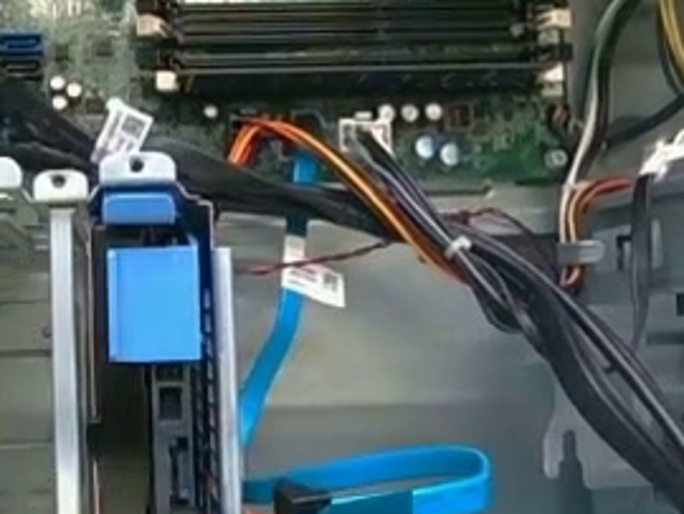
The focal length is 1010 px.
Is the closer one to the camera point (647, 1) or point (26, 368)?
point (26, 368)

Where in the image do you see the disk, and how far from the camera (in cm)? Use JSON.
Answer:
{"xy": [168, 495], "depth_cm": 22.9}

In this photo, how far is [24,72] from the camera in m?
0.35

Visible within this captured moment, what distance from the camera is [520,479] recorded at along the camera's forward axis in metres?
0.41

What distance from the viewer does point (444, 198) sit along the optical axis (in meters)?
0.40

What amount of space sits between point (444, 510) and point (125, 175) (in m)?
0.10

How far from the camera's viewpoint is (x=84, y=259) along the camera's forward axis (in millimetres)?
232

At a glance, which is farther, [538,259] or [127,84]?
[538,259]

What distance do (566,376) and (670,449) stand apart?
0.03m

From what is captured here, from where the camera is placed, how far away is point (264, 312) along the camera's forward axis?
15.19 inches

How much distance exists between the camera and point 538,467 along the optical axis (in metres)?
0.41

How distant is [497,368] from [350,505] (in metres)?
0.22

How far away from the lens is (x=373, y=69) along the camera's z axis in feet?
1.16

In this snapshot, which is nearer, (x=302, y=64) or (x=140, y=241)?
(x=140, y=241)

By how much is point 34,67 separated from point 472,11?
16.5cm

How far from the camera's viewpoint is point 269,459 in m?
0.39

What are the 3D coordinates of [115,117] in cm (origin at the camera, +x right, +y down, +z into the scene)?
(-6.7, -4.1, 29.3)

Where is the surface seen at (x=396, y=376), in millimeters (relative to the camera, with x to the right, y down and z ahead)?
(20, 46, 401)
